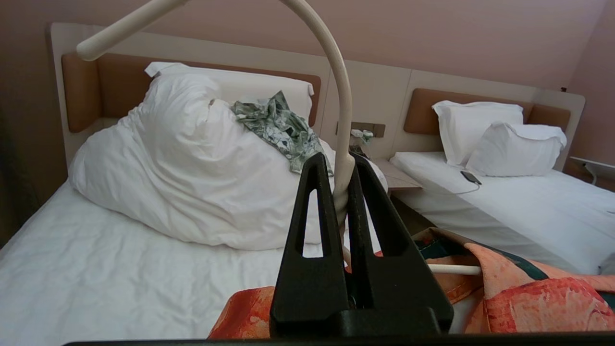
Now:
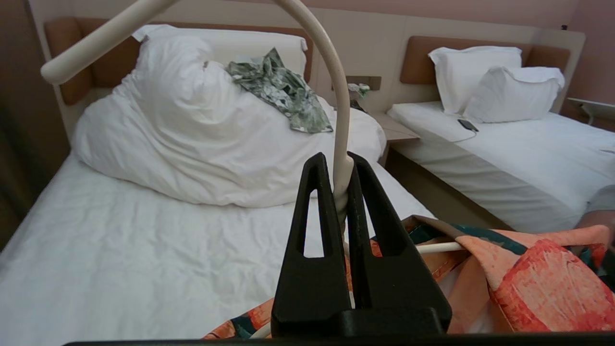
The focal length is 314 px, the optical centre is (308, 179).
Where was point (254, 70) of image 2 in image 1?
[258, 111]
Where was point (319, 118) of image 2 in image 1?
hidden
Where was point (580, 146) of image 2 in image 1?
[586, 206]
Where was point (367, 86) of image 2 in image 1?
[371, 133]
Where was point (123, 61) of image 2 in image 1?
[133, 95]
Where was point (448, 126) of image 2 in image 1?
[450, 177]
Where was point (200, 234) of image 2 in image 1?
[186, 275]
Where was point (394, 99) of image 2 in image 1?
[397, 147]
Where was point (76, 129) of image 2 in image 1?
[75, 157]
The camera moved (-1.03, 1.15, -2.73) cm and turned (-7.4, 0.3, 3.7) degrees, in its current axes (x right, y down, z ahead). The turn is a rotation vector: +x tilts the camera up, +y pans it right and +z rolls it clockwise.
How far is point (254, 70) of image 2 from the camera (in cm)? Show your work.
In image 1: (258, 111)
Lens distortion: small
Without the rotation = (258, 111) rotated by (7.4, -0.3, -3.7) degrees = (249, 71)
Parallax in x = 249 − 254 = -5 px, too small to triangulate
Depth by eye ≈ 100.7 cm
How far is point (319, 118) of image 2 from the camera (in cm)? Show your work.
In image 1: hidden, so can't triangulate
Depth by eye ≈ 103.6 cm
